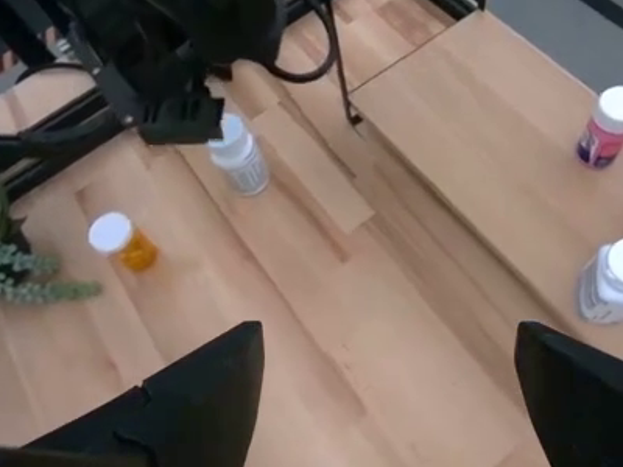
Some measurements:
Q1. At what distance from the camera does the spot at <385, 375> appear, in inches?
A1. 19.0 in

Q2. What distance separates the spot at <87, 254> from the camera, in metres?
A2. 0.612 m

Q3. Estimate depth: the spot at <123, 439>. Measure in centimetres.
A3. 6.0 cm

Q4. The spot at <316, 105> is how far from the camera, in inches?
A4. 25.3 in

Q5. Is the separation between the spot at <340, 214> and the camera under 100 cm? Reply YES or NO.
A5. YES

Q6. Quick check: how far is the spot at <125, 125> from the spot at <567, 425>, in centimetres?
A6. 66.6 cm

